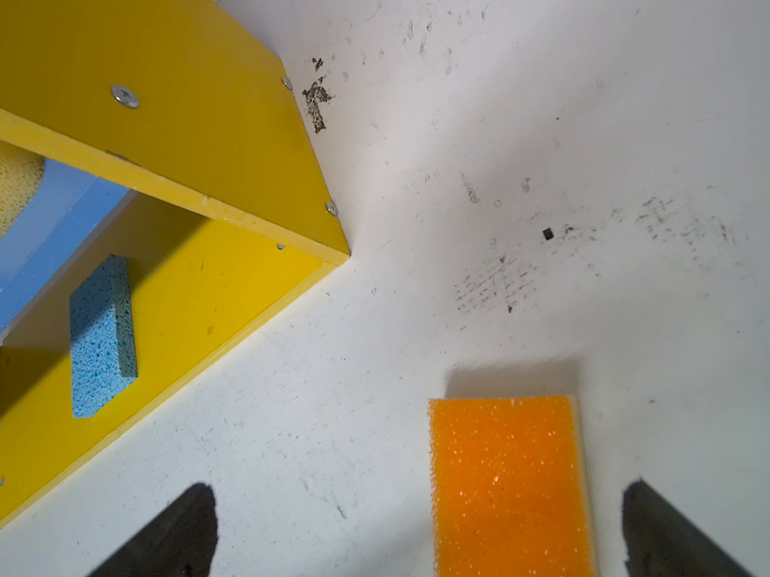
Tell me the end-effector-frame translation to the yellow-backed orange sponge at (510, 511). Answer in a sentence. -> It's 3.9 cm to the right, 7.9 cm down and 5.4 cm forward.
